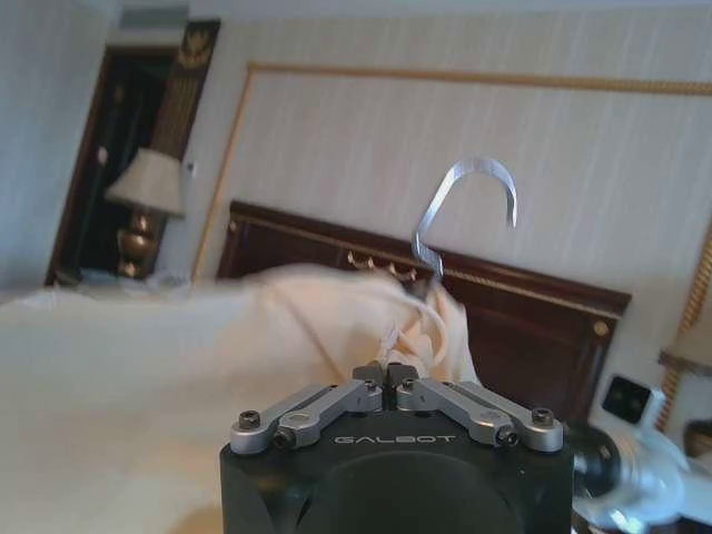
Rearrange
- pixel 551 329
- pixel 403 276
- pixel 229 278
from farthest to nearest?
pixel 229 278, pixel 403 276, pixel 551 329

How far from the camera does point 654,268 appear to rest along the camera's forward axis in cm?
156.7

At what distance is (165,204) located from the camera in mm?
2454

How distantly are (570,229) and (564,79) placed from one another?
0.63 m

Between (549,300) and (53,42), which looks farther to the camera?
(53,42)

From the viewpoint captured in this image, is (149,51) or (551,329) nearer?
(551,329)

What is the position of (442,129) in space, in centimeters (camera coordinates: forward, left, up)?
(199.8, -38.4, 65.1)

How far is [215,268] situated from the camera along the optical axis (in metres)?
2.52

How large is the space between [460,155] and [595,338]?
0.94m

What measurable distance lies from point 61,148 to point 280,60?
194.2cm

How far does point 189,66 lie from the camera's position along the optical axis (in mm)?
2808

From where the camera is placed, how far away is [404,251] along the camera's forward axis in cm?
196.0

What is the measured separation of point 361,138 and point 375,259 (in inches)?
25.04

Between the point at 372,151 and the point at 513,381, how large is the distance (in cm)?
123.3

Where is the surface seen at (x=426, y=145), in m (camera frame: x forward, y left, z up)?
(2.024, -0.317, 0.587)

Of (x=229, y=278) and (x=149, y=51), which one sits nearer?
(x=229, y=278)

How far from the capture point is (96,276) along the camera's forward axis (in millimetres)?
2312

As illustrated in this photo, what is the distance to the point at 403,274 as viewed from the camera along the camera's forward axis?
76.83 inches

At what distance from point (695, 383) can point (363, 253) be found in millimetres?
1343

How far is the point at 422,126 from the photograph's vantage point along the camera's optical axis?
2046 mm

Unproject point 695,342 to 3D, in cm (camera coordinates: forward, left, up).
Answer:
(127.6, -99.2, -20.6)

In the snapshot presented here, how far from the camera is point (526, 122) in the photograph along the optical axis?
183.0cm

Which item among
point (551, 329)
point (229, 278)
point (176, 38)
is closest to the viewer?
point (551, 329)
